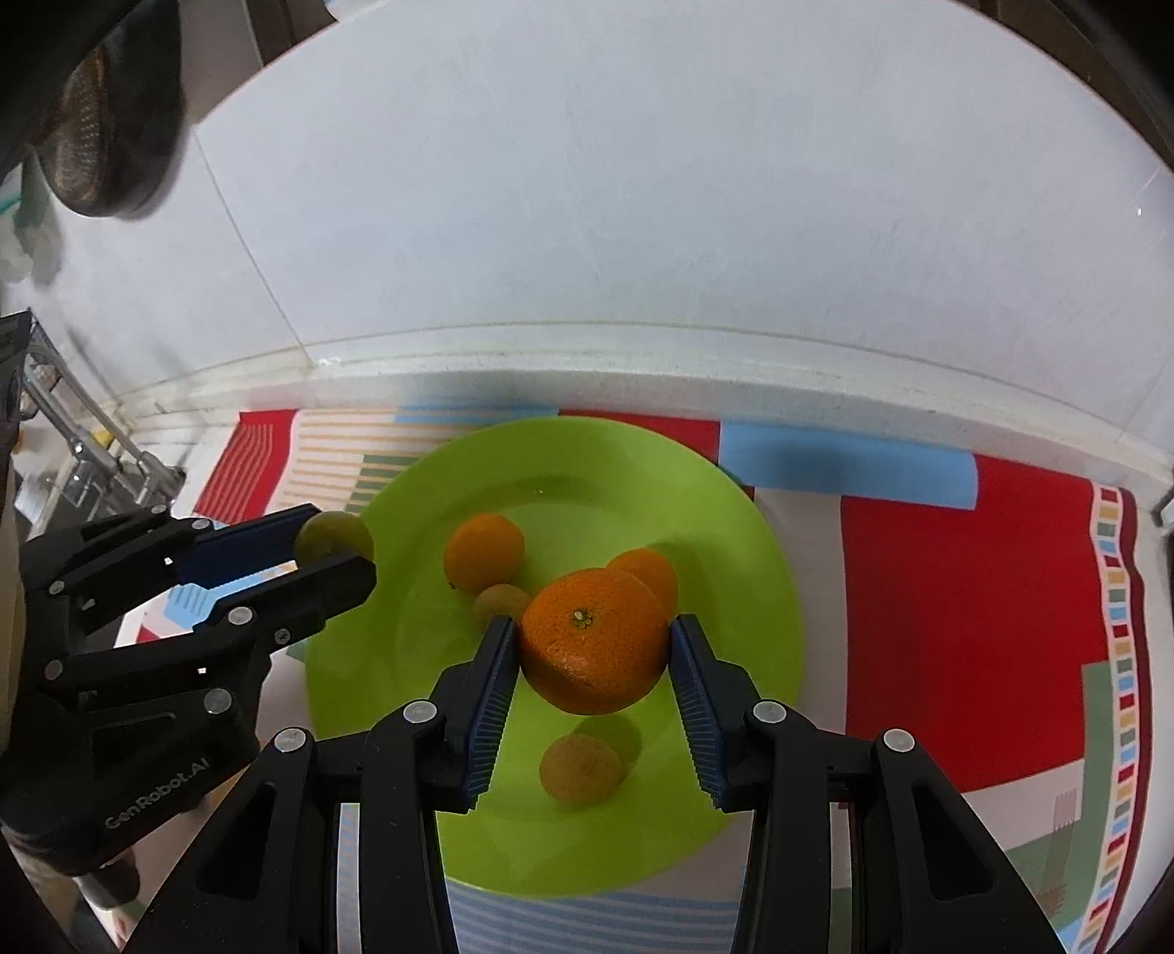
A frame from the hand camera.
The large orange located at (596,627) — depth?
The distance from the camera to the large orange located at (596,627) is 4.3 in.
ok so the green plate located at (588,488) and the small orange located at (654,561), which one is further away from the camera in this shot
Given the green plate located at (588,488) and the small orange located at (654,561), the farther one from the lens is the green plate.
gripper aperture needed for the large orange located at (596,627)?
The true width of the large orange located at (596,627) is 1.5 in.
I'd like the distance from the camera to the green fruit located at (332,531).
The green fruit located at (332,531) has a depth from the camera of 5.2 in.
